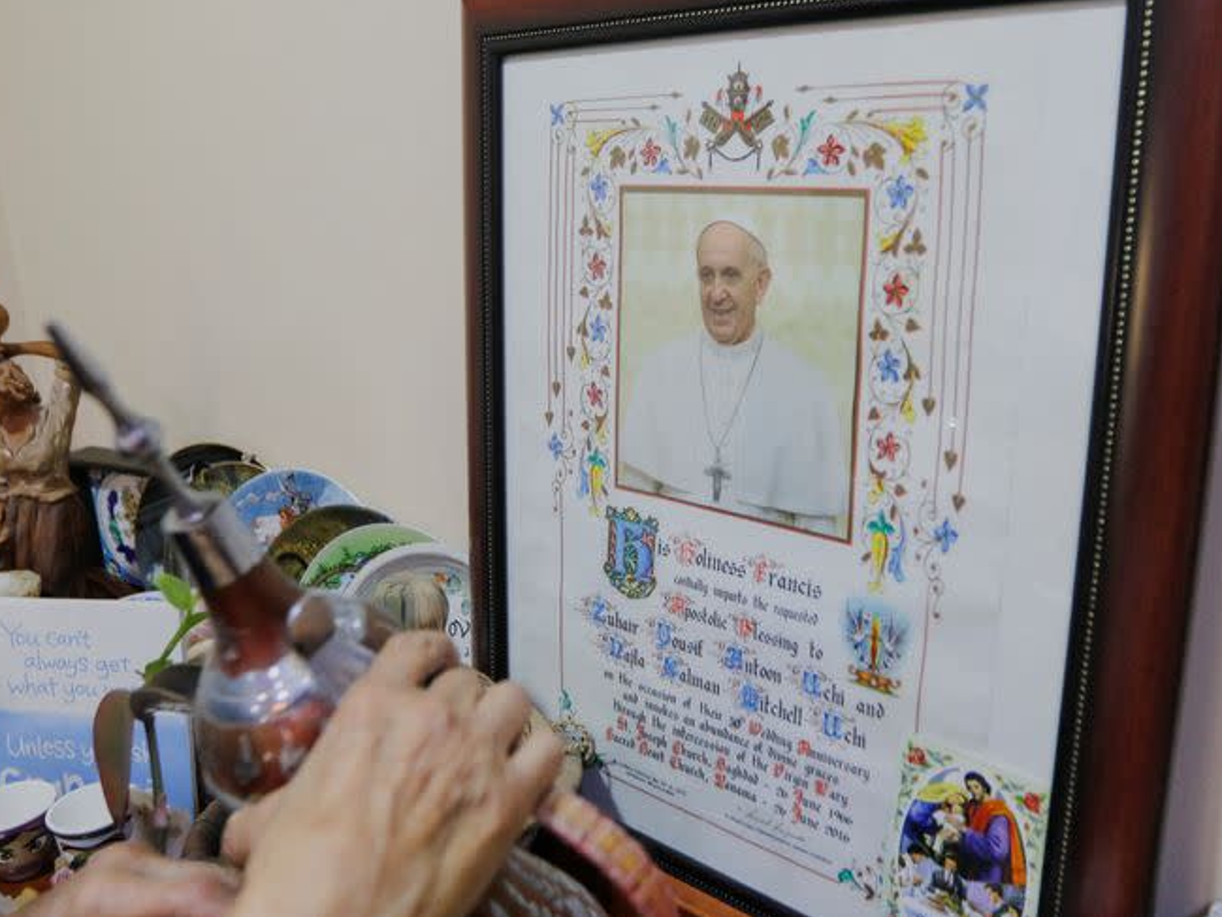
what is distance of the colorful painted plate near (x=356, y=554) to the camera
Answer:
About 73 cm
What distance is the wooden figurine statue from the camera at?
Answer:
About 88 cm
